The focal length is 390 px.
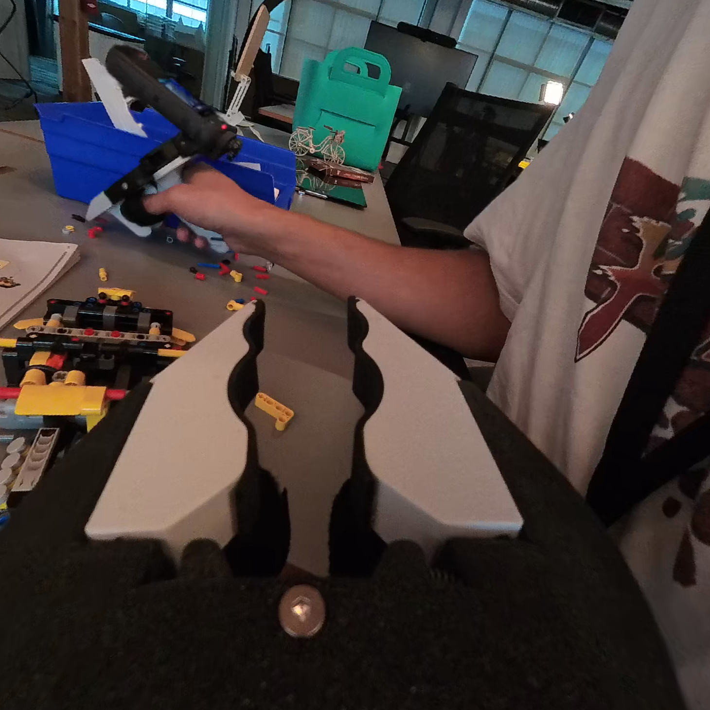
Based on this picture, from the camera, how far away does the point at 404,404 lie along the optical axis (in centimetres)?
8.9

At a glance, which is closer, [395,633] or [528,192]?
[395,633]

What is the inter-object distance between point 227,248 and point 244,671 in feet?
1.423

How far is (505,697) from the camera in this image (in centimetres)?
4.7

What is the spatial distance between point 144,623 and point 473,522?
0.164 ft

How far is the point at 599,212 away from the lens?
27.7 centimetres

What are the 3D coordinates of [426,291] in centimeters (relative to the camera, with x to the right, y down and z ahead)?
(6.6, -6.4, 38.8)

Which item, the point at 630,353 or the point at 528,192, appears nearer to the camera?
the point at 630,353

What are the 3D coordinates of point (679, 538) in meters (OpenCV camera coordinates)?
(0.151, 0.085, 0.209)

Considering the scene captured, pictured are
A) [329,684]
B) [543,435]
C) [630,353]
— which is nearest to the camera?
[329,684]

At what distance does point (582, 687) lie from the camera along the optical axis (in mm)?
49

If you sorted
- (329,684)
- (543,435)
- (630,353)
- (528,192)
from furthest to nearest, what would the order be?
(528,192) → (543,435) → (630,353) → (329,684)

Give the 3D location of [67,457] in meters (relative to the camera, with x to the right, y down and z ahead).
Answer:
(-0.055, 0.019, 0.069)

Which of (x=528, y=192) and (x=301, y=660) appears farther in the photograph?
(x=528, y=192)

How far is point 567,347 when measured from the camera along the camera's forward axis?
0.294 metres

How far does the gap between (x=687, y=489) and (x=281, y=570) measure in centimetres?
19.9

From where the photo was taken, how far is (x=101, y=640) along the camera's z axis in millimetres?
45

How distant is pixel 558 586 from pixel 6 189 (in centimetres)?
62.6

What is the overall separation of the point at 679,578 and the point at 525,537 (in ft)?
0.652

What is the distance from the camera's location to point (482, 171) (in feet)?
3.941

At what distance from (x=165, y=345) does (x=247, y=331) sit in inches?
7.05

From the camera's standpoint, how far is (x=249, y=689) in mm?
44

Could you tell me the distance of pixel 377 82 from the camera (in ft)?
3.916
